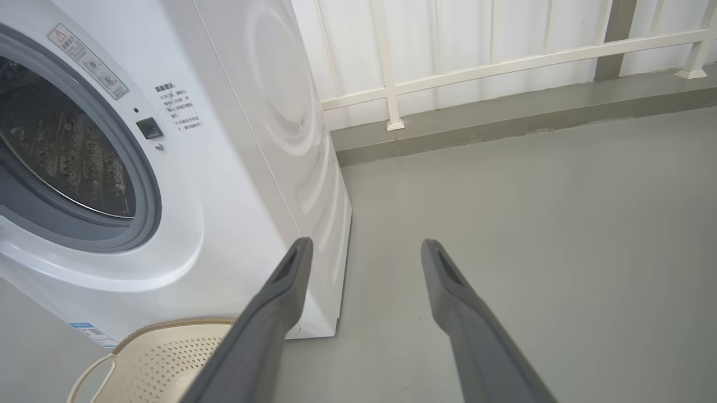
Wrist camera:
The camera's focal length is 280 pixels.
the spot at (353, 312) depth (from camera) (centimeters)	54.4
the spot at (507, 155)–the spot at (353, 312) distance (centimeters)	68.9
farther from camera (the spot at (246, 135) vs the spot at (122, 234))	spot at (122, 234)
